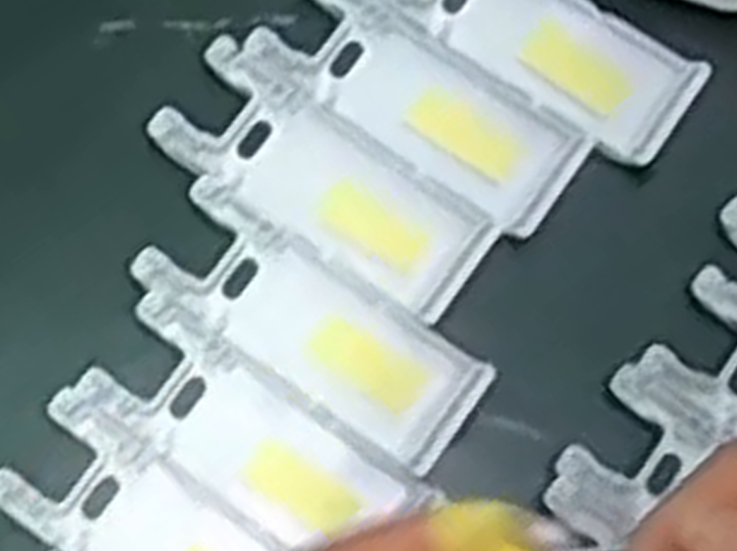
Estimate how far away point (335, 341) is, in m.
0.481
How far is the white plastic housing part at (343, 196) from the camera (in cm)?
49.7
